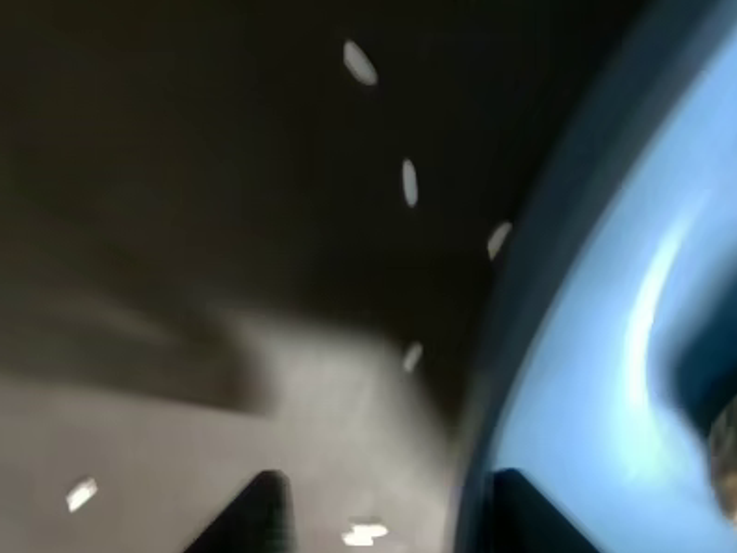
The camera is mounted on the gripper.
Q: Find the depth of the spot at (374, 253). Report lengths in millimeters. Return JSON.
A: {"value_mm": 97}
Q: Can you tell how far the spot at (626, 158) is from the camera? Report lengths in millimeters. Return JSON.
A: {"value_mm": 91}
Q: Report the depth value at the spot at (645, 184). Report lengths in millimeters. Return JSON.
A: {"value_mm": 93}
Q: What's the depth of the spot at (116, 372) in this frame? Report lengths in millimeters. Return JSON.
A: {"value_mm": 102}
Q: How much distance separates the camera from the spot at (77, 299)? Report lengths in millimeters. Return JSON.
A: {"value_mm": 95}
